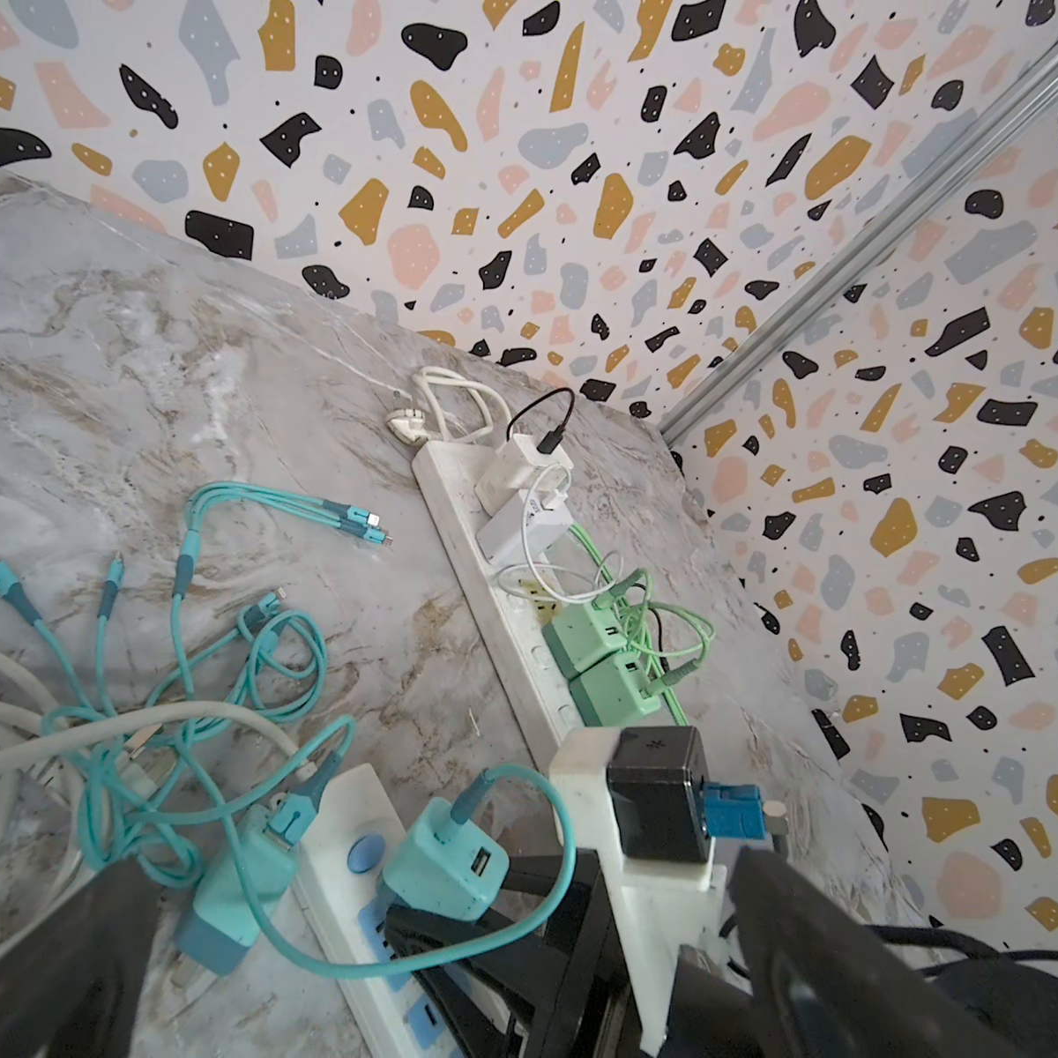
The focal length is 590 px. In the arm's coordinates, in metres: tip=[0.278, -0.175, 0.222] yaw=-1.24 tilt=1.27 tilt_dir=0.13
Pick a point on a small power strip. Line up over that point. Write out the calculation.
Small power strip: at (344, 826)
Going straight down, the gripper lands at: (144, 1027)
Offset right in the image ≈ 0.060 m
Offset up in the image ≈ 0.070 m
Image right, in the arm's axes = (cos(yaw), sin(yaw)) = (cos(-1.24), sin(-1.24)) = (0.325, -0.946)
Image up, in the arm's axes = (-sin(yaw), cos(yaw)) = (0.946, 0.325)
Move = offset right × image right + offset up × image up = 0.060 × (0.325, -0.946) + 0.070 × (0.946, 0.325) = (0.086, -0.034) m
New position = tip + move = (0.278, -0.175) + (0.086, -0.034) = (0.364, -0.209) m
Length of the move = √(0.086² + (-0.034)²) = 0.092 m
Lined up before moving (within 0.02 m)? 0.092 ≥ 0.02, so no
